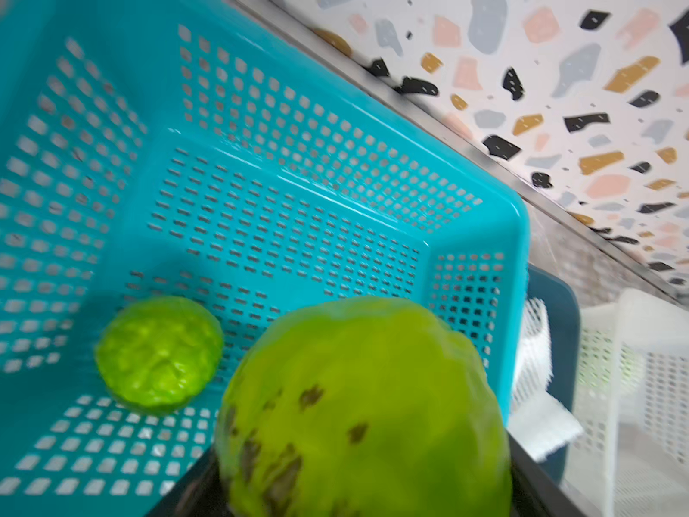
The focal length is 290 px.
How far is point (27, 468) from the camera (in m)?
0.15
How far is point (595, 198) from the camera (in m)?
0.45
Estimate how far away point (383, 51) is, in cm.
29.9
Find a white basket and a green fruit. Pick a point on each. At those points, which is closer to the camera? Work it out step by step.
White basket: at (649, 456), depth ~ 49.6 cm
Green fruit: at (158, 352), depth ~ 17.1 cm
Comparison: 17.1 < 49.6
Answer: green fruit
